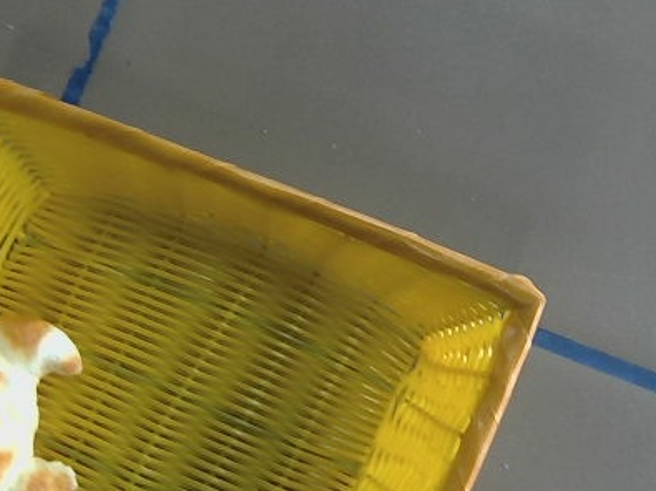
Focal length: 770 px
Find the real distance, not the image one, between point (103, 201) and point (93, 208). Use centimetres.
Approximately 0.6 cm.
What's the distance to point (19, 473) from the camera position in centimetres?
Approximately 36.0 cm.
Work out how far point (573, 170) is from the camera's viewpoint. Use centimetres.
Approximately 41.2 cm.
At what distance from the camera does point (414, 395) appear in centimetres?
Approximately 38.9 cm.
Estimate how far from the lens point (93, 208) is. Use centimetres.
Approximately 40.3 cm.
